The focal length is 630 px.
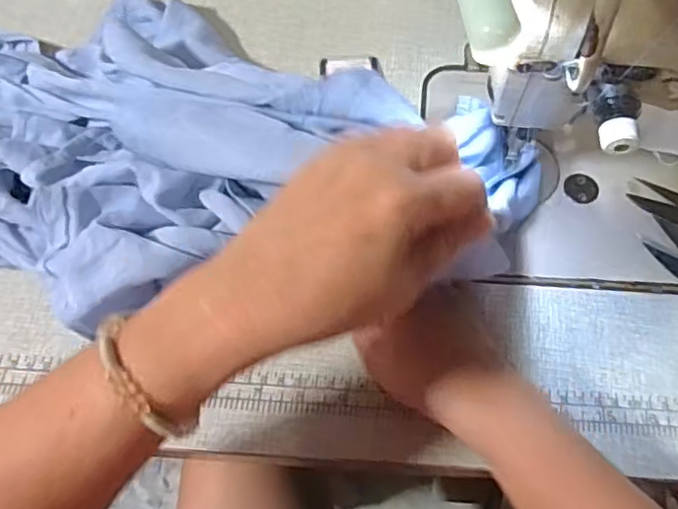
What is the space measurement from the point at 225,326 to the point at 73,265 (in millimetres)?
177

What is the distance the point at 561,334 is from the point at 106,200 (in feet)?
0.970

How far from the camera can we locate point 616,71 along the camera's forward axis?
0.287 m

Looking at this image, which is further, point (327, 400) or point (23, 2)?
point (23, 2)

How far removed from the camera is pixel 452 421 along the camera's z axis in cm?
32.4

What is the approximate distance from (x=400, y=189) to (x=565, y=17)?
11.2cm

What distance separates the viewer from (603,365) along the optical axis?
37.7cm

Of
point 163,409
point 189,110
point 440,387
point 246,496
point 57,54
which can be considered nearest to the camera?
point 163,409

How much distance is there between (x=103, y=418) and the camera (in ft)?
0.798

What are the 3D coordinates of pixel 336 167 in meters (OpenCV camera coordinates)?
(0.000, -0.036, 0.257)

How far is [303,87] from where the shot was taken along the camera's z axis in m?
0.382

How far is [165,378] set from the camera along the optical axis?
9.55 inches

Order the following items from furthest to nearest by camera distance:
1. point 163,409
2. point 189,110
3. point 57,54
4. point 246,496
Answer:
1. point 246,496
2. point 57,54
3. point 189,110
4. point 163,409

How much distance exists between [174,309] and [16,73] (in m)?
0.322

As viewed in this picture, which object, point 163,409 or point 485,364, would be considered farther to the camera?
point 485,364

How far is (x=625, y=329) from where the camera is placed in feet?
1.262

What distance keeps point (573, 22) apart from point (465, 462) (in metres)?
0.240

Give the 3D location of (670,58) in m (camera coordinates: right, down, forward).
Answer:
(0.154, -0.091, 0.272)

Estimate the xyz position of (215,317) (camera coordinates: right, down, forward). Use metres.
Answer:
(-0.045, 0.023, 0.243)

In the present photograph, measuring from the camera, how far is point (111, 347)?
252 mm

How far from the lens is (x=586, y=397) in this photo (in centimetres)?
37.1

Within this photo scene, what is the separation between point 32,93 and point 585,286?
40.6cm

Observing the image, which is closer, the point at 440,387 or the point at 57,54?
the point at 440,387
